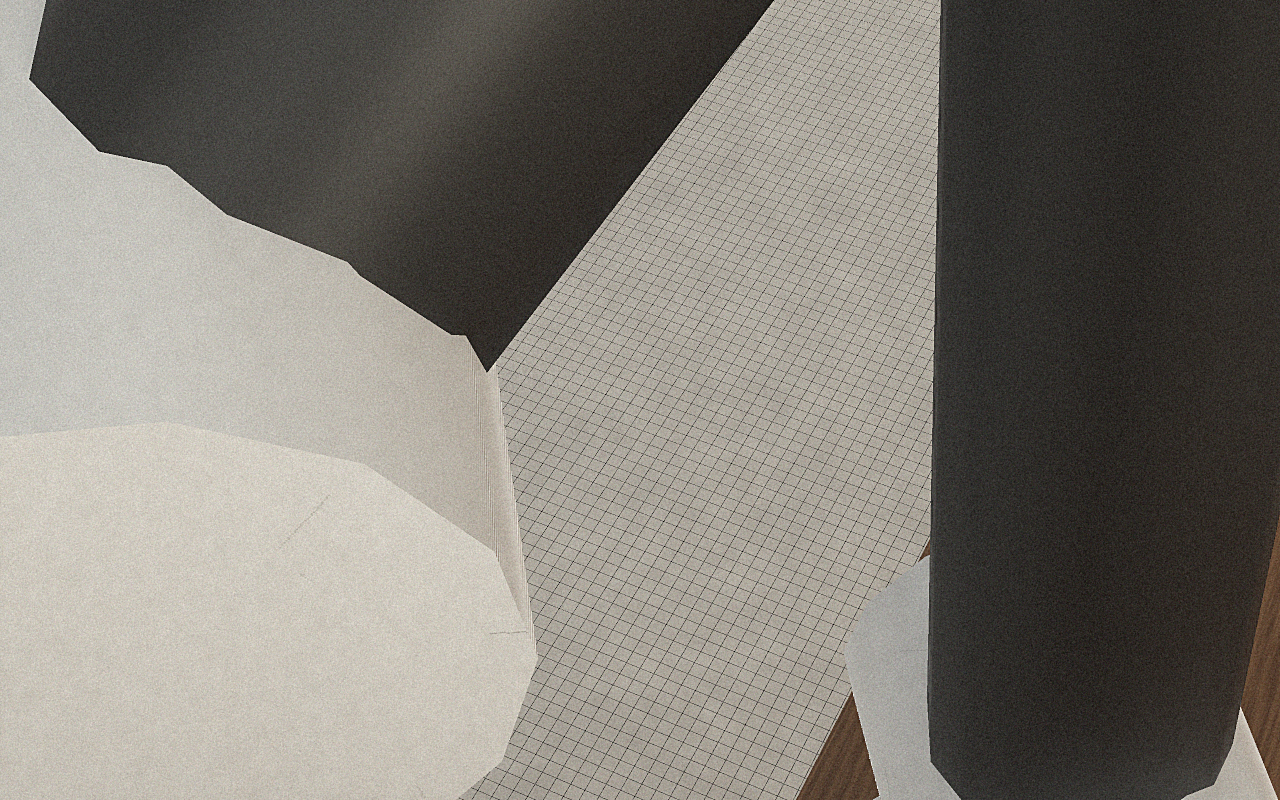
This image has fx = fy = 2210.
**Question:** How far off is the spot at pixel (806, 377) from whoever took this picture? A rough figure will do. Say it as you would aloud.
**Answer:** one hundred seventy-one centimetres

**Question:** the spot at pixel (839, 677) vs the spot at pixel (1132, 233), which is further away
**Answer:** the spot at pixel (839, 677)

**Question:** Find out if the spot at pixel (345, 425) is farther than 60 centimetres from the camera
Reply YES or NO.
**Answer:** NO

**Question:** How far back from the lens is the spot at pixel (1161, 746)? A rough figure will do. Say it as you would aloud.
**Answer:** forty-nine centimetres

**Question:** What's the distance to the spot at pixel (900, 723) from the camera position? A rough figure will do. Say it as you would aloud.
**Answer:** fifty-six centimetres

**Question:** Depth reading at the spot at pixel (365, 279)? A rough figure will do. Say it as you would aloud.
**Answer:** twenty-six centimetres

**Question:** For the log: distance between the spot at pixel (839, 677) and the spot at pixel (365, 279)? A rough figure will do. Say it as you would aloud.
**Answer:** one hundred twenty-nine centimetres

